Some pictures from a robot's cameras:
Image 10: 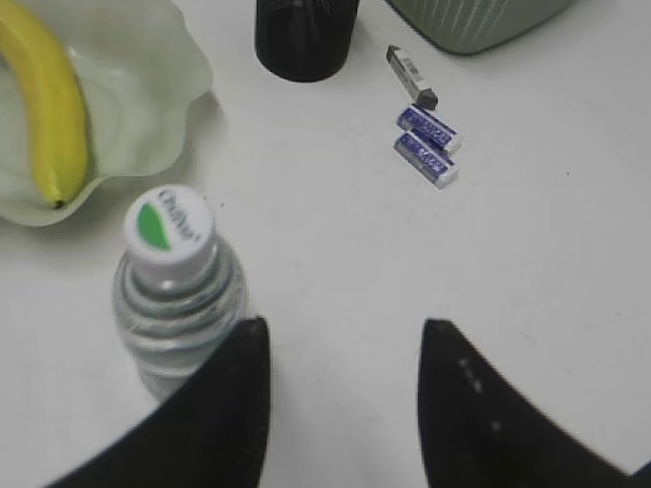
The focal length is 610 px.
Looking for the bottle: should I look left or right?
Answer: left
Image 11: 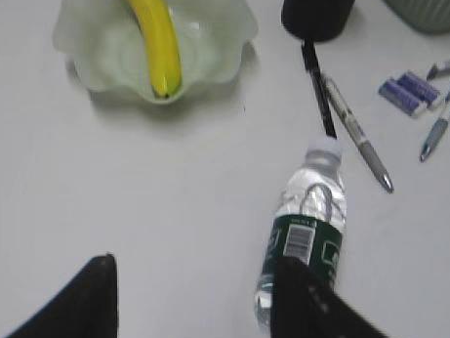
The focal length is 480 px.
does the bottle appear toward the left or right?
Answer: right
